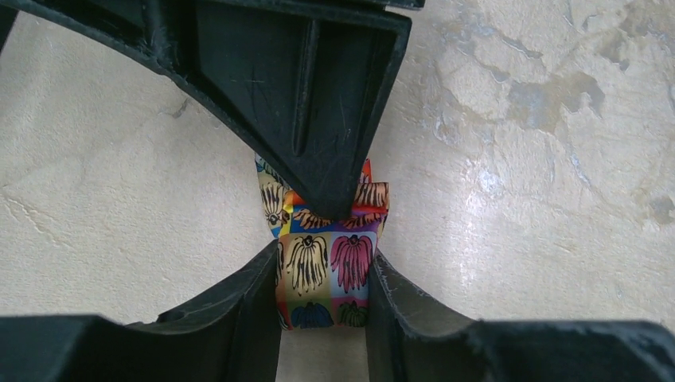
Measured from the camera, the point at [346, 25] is 3.4 inches away.
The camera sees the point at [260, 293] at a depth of 3.5 inches.
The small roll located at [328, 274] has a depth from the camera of 4.8 inches.
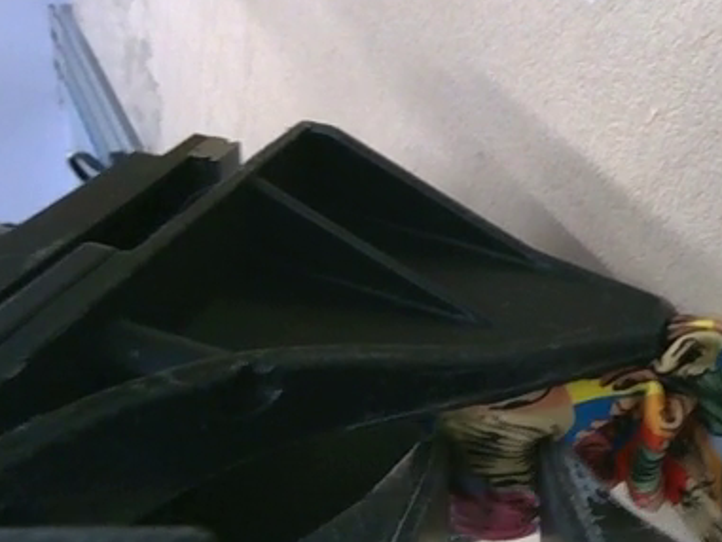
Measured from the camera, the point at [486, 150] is 7.8 inches away.
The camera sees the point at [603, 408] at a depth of 5.7 inches.
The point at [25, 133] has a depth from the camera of 31.5 inches.
